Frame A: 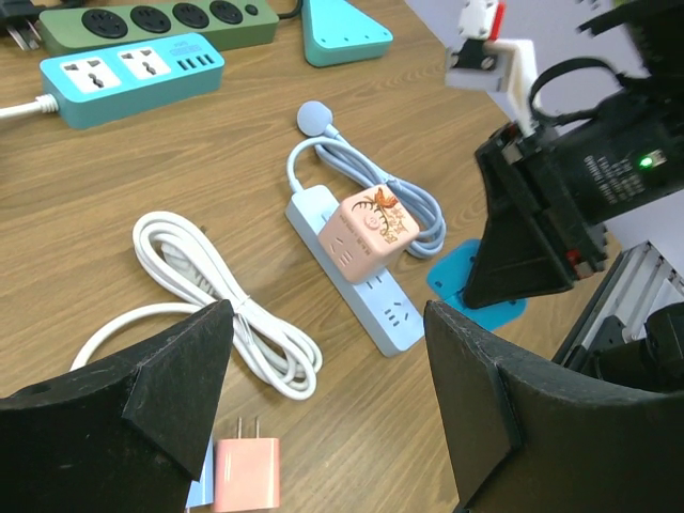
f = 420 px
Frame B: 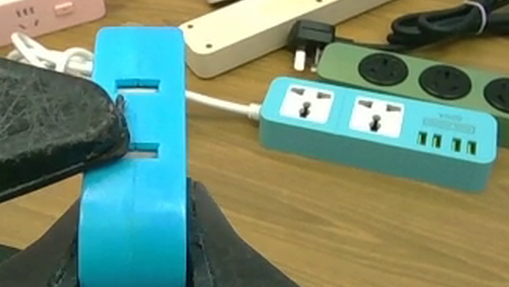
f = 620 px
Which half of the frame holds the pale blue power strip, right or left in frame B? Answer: right
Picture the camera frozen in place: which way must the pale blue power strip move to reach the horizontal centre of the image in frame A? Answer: right
